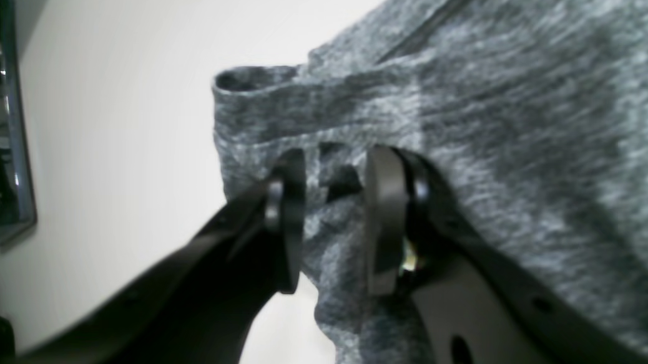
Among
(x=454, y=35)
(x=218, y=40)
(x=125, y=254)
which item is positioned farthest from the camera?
(x=125, y=254)

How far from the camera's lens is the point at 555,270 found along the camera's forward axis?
3.74 inches

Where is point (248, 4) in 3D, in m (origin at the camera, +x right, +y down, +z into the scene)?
(-0.042, -0.099, 0.197)

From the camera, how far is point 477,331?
6.7 cm

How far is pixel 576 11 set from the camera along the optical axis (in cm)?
8.8

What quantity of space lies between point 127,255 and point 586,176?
0.350m

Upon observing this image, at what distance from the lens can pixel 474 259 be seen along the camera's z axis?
2.71 inches

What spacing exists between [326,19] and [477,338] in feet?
0.476

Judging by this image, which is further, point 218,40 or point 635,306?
point 218,40

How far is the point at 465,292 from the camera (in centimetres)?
7.1

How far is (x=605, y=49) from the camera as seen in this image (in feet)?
0.277

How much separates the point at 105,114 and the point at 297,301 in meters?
0.286

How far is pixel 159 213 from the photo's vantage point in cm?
28.1

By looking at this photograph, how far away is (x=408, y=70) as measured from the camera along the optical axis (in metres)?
0.118

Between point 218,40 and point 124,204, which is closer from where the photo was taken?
point 218,40

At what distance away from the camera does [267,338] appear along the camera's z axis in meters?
0.203

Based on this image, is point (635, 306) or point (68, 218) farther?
point (68, 218)

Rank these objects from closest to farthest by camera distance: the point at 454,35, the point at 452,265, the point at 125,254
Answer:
the point at 452,265 → the point at 454,35 → the point at 125,254

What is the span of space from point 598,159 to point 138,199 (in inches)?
12.61

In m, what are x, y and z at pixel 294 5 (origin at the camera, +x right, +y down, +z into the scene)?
(-0.014, -0.087, 0.173)

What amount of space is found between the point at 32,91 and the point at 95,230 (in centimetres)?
26.2

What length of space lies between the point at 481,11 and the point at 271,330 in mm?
188

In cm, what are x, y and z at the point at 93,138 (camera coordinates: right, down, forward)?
(-23.4, -4.4, 36.2)
